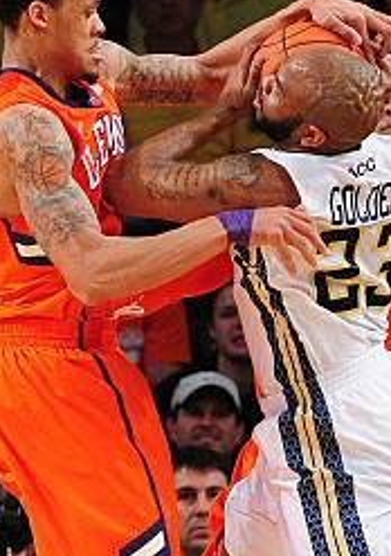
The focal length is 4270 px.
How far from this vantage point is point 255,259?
929 centimetres

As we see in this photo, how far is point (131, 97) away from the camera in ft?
33.3

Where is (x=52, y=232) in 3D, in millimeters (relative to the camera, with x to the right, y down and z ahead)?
(-295, -93, 8840)

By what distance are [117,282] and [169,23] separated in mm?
8405

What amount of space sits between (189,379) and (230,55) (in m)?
4.35

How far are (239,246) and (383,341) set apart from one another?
2.00 ft

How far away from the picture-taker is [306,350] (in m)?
9.37

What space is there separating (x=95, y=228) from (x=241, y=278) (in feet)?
2.11

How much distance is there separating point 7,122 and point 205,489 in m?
4.11

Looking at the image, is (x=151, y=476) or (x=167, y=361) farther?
(x=167, y=361)

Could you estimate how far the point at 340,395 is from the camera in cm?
938

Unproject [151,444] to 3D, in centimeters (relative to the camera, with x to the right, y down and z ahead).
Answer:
(-10, 36, 930)

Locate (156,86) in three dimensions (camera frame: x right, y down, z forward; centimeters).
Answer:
(-9, -45, 1020)

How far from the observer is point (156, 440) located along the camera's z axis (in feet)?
30.7

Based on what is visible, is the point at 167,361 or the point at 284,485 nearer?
the point at 284,485

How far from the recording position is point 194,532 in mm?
13055

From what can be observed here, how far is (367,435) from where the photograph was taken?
935 cm

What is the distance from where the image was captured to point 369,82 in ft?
30.6

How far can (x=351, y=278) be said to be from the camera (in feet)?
30.8

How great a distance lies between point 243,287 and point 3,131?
68cm
